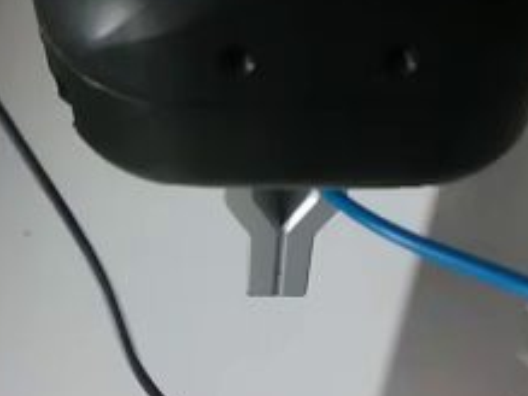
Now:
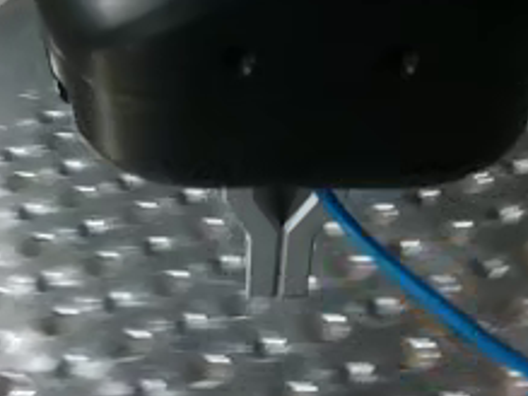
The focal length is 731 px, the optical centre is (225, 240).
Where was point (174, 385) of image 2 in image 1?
out of view
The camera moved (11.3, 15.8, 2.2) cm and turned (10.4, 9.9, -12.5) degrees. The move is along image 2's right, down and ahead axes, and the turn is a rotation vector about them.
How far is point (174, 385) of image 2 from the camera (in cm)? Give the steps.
Same point in image 1: out of view, so can't triangulate
Depth by eye ≈ 16.0 cm
